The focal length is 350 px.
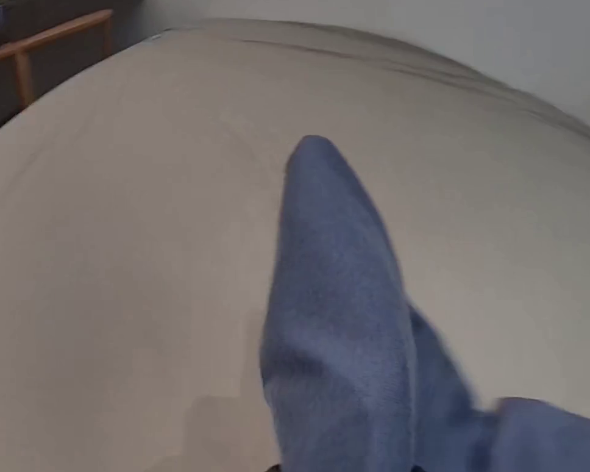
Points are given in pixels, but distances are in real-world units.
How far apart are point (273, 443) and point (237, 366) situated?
0.222 feet

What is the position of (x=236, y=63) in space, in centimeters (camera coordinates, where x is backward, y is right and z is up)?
(-76.1, -14.6, 40.8)

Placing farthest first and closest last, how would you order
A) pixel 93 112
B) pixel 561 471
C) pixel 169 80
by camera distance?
pixel 169 80
pixel 93 112
pixel 561 471

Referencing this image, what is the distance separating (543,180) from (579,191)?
11.0 cm

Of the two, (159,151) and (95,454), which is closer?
(95,454)

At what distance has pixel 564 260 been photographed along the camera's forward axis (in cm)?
39.0

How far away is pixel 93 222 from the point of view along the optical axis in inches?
14.28

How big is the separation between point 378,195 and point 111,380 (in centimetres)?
35.7

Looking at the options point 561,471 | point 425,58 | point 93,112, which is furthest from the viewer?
point 425,58

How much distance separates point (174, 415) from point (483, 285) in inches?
13.03

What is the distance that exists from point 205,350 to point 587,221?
64.9 cm

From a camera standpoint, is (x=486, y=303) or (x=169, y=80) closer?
(x=486, y=303)

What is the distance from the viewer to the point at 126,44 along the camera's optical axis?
4.389ft

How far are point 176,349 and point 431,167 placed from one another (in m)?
0.433

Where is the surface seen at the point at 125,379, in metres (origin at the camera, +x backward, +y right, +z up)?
(-0.242, -0.139, -0.107)

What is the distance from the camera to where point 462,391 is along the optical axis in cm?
23.3

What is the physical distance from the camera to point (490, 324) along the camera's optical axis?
0.993 ft

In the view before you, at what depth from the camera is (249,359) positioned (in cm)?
26.3

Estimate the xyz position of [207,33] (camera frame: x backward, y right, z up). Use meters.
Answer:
(-0.997, -0.295, 0.657)

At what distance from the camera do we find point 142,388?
238mm

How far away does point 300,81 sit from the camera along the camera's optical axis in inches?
27.45

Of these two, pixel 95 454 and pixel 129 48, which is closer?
pixel 95 454

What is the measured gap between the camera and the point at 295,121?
1.828 feet
